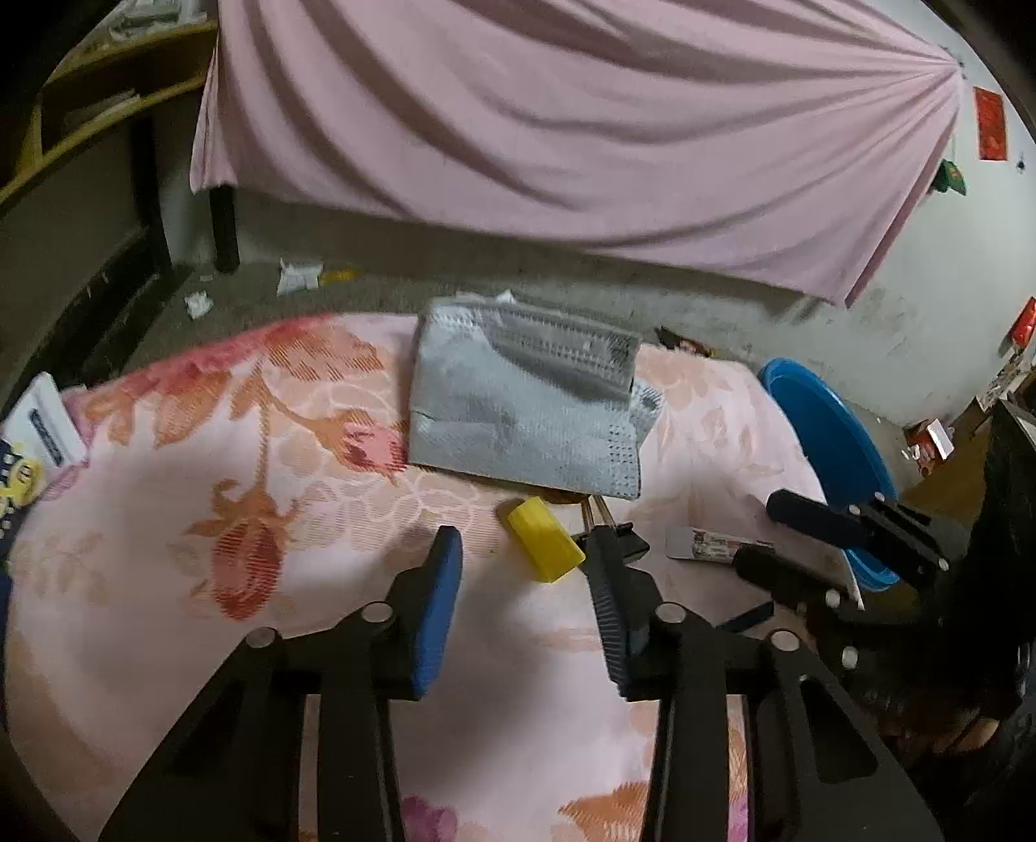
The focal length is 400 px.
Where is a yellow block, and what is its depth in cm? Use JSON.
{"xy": [544, 539], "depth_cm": 13.3}
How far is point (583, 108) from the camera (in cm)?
57.9
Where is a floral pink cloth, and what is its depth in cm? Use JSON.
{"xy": [246, 489], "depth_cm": 10.9}
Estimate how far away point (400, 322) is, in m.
0.173
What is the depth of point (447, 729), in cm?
8.6
